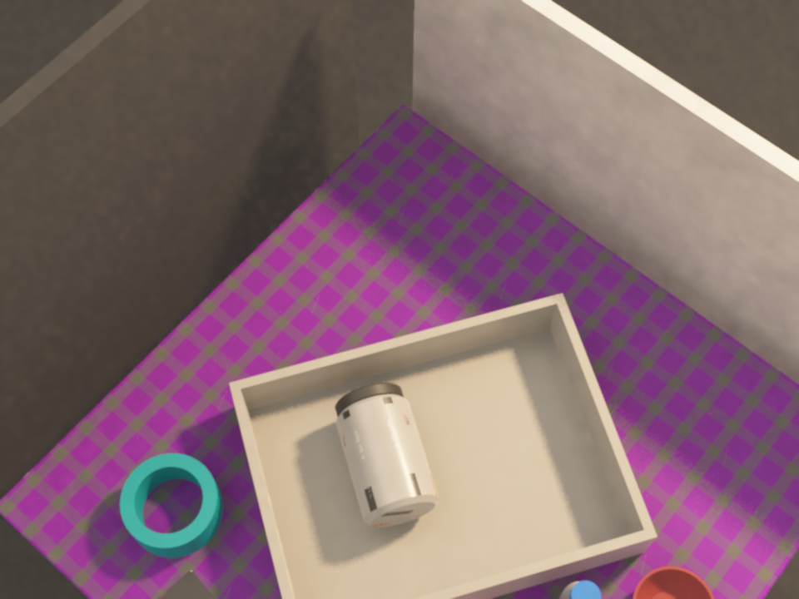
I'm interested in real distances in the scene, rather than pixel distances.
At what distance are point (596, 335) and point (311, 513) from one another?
1.334 feet

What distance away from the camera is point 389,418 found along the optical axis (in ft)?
4.238

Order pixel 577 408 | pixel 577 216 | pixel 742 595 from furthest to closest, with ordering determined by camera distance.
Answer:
pixel 577 216 → pixel 577 408 → pixel 742 595

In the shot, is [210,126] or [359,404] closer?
[359,404]

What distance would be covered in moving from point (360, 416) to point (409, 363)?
0.129 meters

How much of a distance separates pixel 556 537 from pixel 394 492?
0.668 ft

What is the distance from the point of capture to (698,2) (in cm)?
275.7

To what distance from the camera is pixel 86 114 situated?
46.79 inches

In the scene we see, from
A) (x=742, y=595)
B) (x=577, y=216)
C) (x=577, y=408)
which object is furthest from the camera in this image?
(x=577, y=216)

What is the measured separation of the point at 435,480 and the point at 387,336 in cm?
19.1

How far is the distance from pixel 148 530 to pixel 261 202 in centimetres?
54.0

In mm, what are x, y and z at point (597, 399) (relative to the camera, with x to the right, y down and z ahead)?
(222, 113, 1314)

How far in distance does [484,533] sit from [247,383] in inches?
12.50

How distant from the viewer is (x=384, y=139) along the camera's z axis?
5.080 feet

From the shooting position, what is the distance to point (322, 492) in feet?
4.406

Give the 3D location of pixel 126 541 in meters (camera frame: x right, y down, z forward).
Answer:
(-0.309, 0.273, 1.322)

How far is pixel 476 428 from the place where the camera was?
1.375m

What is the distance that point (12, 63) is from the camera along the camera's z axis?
8.798 ft

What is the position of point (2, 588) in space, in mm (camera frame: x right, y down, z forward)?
(-739, 539, 2178)

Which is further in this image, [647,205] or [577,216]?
[577,216]

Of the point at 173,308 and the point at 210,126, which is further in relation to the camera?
the point at 173,308

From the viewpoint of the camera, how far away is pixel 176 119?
4.367 ft

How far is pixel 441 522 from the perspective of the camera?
52.28 inches
